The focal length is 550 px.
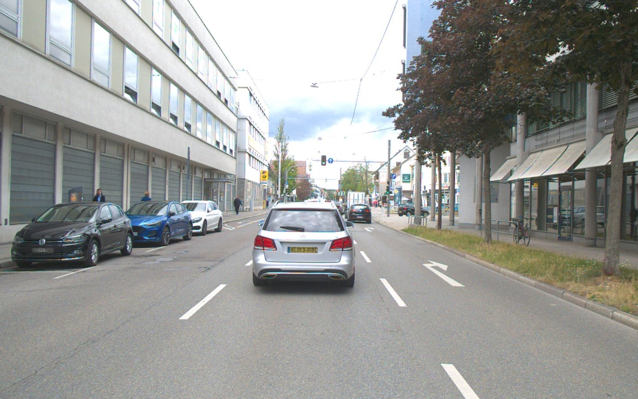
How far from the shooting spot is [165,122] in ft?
98.6

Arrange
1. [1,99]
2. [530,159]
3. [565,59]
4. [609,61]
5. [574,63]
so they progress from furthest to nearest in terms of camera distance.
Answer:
[530,159], [1,99], [574,63], [565,59], [609,61]

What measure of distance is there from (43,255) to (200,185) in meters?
31.5

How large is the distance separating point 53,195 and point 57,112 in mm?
3243

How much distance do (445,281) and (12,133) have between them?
45.4ft

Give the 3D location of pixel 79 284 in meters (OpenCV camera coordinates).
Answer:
(-4.37, 1.48, 10.14)

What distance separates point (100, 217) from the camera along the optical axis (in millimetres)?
13656

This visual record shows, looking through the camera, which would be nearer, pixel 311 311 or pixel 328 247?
pixel 311 311

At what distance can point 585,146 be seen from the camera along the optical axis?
21.4 meters

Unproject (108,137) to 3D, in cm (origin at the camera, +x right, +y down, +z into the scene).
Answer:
(-911, -255, 2405)

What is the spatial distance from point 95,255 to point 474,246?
11454 mm

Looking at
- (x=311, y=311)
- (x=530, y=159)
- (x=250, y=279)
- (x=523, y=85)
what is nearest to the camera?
(x=311, y=311)

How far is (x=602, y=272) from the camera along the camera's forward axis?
11180mm

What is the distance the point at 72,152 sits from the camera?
2134 cm

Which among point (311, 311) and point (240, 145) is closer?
point (311, 311)

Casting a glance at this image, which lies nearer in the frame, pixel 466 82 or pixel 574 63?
pixel 574 63

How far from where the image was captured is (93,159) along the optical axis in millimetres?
23234

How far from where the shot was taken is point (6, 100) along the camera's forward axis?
15532 mm

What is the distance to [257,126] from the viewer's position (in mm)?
71728

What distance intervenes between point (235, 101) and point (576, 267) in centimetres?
5300

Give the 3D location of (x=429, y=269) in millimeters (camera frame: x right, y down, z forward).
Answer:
(2637, 1585, 13171)

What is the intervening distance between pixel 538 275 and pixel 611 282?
1.45 m

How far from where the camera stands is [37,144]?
18.5 m
